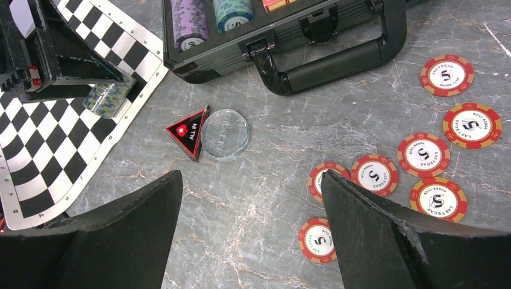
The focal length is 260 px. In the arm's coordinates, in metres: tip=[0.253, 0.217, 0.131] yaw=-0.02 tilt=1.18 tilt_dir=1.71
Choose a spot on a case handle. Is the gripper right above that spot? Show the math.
Case handle: at (366, 56)
Going straight down, the gripper lands at: (295, 191)
Gap right in the image ≈ 0.077 m
Gap up in the image ≈ 0.121 m
Image right, in the arm's axes = (cos(yaw), sin(yaw)) = (cos(-0.02), sin(-0.02)) = (1.000, -0.020)
Image up, in the arm's axes = (-sin(yaw), cos(yaw)) = (0.020, 1.000)
Move = gap right · image right + gap up · image up = 0.077 · (1.000, -0.020) + 0.121 · (0.020, 1.000) = (0.079, 0.119) m
New position = tip + move = (0.253, 0.217) + (0.079, 0.119) = (0.332, 0.336) m
Length of the move = √(0.079² + 0.119²) = 0.143 m
Lined up (within 0.02 m)? 0.143 ≥ 0.02, so no
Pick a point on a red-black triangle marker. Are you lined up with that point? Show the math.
Red-black triangle marker: at (185, 129)
Going straight down, the gripper lands at: (295, 191)
Gap right in the image ≈ -0.131 m
Gap up in the image ≈ 0.077 m
Image right, in the arm's axes = (cos(yaw), sin(yaw)) = (cos(-0.02), sin(-0.02)) = (1.000, -0.020)
Image up, in the arm's axes = (-sin(yaw), cos(yaw)) = (0.020, 1.000)
Move = gap right · image right + gap up · image up = -0.131 · (1.000, -0.020) + 0.077 · (0.020, 1.000) = (-0.129, 0.080) m
New position = tip + move = (0.253, 0.217) + (-0.129, 0.080) = (0.124, 0.297) m
Length of the move = √((-0.129)² + 0.080²) = 0.152 m
Lined up (within 0.02 m)? 0.152 ≥ 0.02, so no
